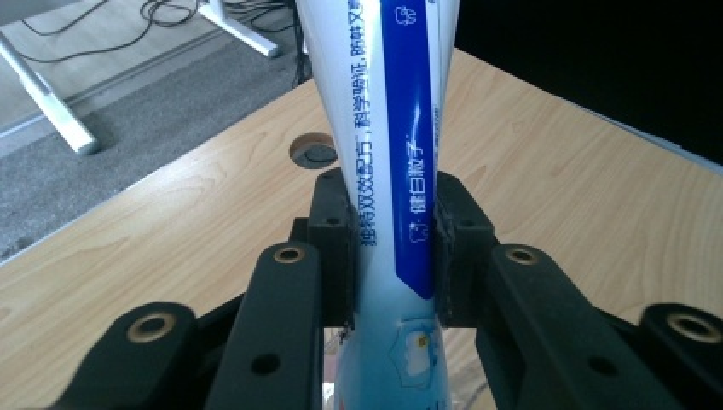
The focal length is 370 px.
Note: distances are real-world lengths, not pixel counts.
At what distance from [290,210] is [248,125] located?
0.383ft

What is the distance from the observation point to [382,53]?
8.5 centimetres

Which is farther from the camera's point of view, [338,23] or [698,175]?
[698,175]

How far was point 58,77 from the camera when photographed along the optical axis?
1.358 metres

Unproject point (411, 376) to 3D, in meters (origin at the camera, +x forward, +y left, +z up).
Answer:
(0.086, -0.012, -0.040)

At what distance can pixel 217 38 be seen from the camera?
5.081 feet

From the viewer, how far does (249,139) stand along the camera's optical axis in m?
0.361

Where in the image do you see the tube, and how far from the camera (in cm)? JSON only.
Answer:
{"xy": [393, 144], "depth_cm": 8.8}

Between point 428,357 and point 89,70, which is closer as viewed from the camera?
point 428,357

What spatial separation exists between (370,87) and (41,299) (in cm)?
30.6

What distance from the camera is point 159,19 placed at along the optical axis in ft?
5.299

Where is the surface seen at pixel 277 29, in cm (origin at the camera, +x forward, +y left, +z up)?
(160.7, 36.1, 76.1)

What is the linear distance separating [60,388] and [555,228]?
378mm

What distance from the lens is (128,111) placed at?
50.03 inches

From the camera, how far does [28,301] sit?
0.262 metres

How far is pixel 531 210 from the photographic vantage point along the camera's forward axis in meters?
0.324

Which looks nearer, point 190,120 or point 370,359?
point 370,359

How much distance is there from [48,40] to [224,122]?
0.921 m
